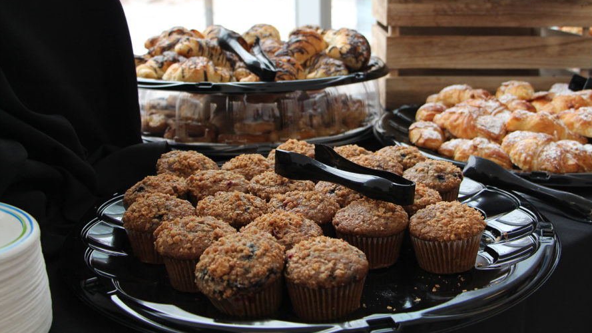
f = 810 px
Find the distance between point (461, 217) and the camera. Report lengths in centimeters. 87.6 cm
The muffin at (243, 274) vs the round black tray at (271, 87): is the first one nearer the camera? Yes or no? yes
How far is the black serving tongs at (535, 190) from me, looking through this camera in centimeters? 102.8 cm
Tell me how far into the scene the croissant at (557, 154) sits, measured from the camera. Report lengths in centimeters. 112.1 cm
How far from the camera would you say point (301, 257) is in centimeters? 80.3 cm
